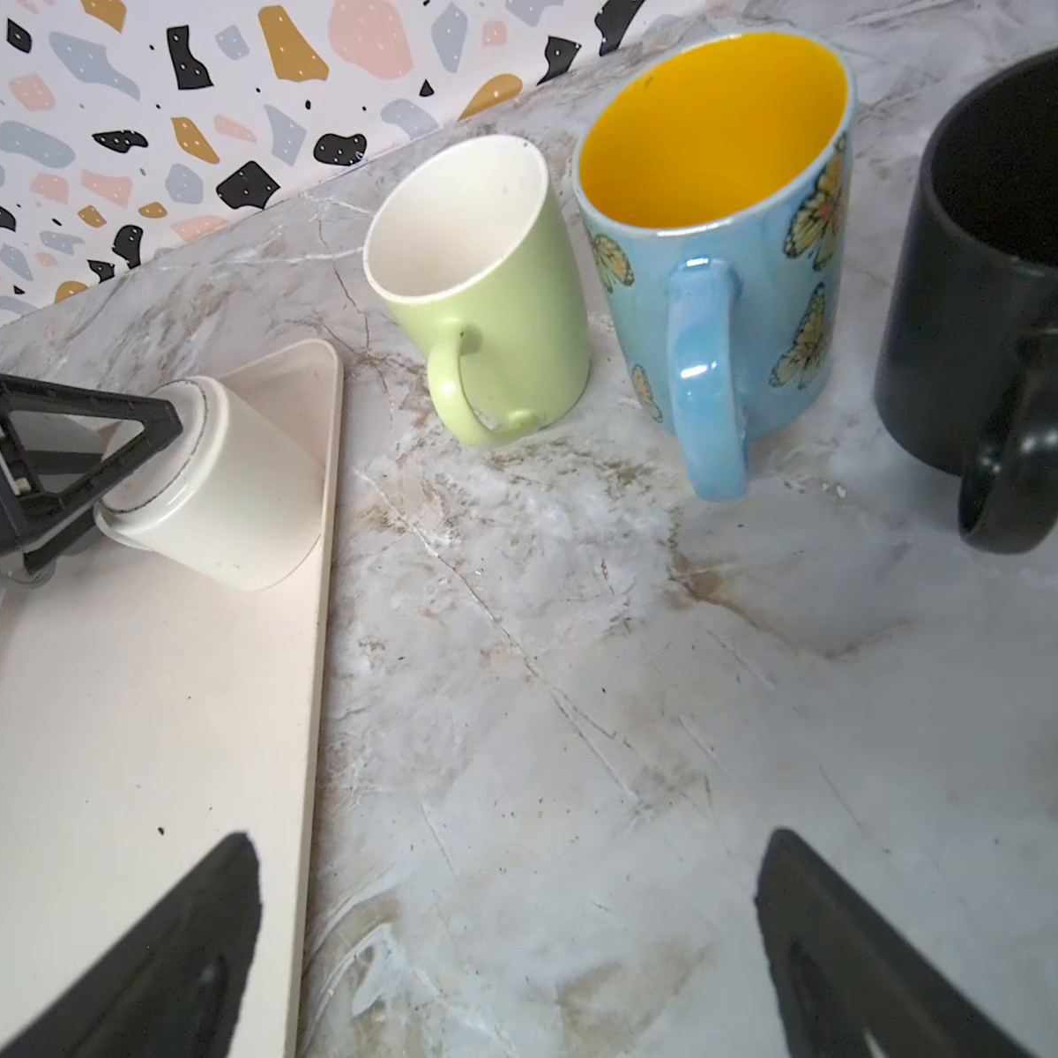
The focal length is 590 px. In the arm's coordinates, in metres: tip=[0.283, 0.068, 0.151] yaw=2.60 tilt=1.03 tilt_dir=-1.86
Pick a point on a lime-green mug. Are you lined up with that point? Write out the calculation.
Lime-green mug: at (480, 293)
Going straight down, the gripper lands at: (666, 876)
Offset right in the picture ≈ -0.028 m
Offset up in the picture ≈ 0.173 m
Picture right, in the arm's axes = (cos(yaw), sin(yaw)) = (cos(2.60), sin(2.60)) = (-0.857, 0.516)
Picture up, in the arm's axes = (-sin(yaw), cos(yaw)) = (-0.516, -0.857)
Move = offset right · picture right + offset up · picture up = -0.028 · (-0.857, 0.516) + 0.173 · (-0.516, -0.857) = (-0.065, -0.163) m
Target = tip + move = (0.283, 0.068) + (-0.065, -0.163) = (0.218, -0.095) m
Distance to move = √((-0.065)² + (-0.163)²) = 0.175 m
Lined up (within 0.02 m)? 0.175 ≥ 0.02, so no
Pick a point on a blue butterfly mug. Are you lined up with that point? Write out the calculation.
Blue butterfly mug: at (718, 240)
Going straight down, the gripper lands at: (666, 876)
Offset right in the picture ≈ 0.051 m
Offset up in the picture ≈ 0.145 m
Picture right, in the arm's axes = (cos(yaw), sin(yaw)) = (cos(2.60), sin(2.60)) = (-0.857, 0.516)
Picture up, in the arm's axes = (-sin(yaw), cos(yaw)) = (-0.516, -0.857)
Move = offset right · picture right + offset up · picture up = 0.051 · (-0.857, 0.516) + 0.145 · (-0.516, -0.857) = (-0.119, -0.098) m
Target = tip + move = (0.283, 0.068) + (-0.119, -0.098) = (0.164, -0.030) m
Distance to move = √((-0.119)² + (-0.098)²) = 0.154 m
Lined up (within 0.02 m)? 0.154 ≥ 0.02, so no
